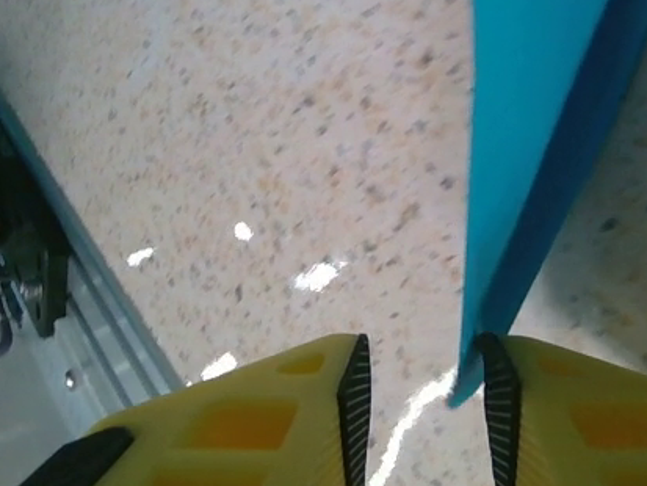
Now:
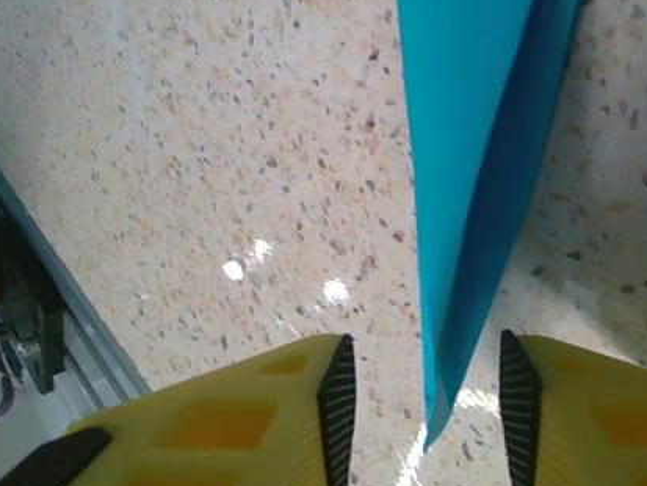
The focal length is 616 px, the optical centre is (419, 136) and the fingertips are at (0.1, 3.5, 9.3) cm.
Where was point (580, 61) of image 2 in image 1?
out of view
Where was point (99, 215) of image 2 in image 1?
[113, 156]
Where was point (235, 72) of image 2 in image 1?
[276, 3]
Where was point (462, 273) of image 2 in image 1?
[522, 230]
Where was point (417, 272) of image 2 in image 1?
[466, 222]
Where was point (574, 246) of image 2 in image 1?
out of view
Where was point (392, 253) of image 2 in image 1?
[438, 201]
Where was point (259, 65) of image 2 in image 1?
out of view
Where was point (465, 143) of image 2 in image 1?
[542, 76]
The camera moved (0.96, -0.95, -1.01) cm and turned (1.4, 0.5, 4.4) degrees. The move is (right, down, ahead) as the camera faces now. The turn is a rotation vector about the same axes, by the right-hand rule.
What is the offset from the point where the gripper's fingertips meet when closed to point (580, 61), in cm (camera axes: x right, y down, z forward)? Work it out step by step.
Same point in image 1: out of view, so can't triangulate
Depth ≈ 9.6 cm
Right of the camera = (x - centre x) × depth / focal length = (580 - 419) × 9.6 / 616 = 2.5 cm
Down from the camera = (y - centre y) × depth / focal length = (61 - 136) × 9.6 / 616 = -1.2 cm
Offset = (right, down, depth) - fingertips = (2.5, -1.2, 9.6) - (0.1, 3.5, 9.3) = (2.4, -4.7, 0.3) cm
Between the fingers? no
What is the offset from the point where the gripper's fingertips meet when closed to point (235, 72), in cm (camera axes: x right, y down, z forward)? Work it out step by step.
Same point in image 1: (276, 3)
Lens distortion: small
Without the rotation = (276, 3) rotated by (-1.4, -0.5, -4.4) degrees = (262, 30)
Shift in y = 30 - 72 = -42 px
Pixels from centre = 30 - 136 = -106 px
Depth = (focal length × move down - pixels from centre × move ahead) / shift = (616 × (-0.95) - (-106) × (-1.01)) / (-42) = (-585.2 - 107.06) / (-42) = -692.26 / (-42) = 16.5 cm
Right of the camera = (x - centre x) × depth / focal length = (235 - 419) × 16.5 / 616 = -4.9 cm
Down from the camera = (y - centre y) × depth / focal length = (72 - 136) × 16.5 / 616 = -1.7 cm
Offset = (right, down, depth) - fingertips = (-4.9, -1.7, 16.5) - (0.1, 3.5, 9.3) = (-5.0, -5.2, 7.2) cm
Between the fingers? no
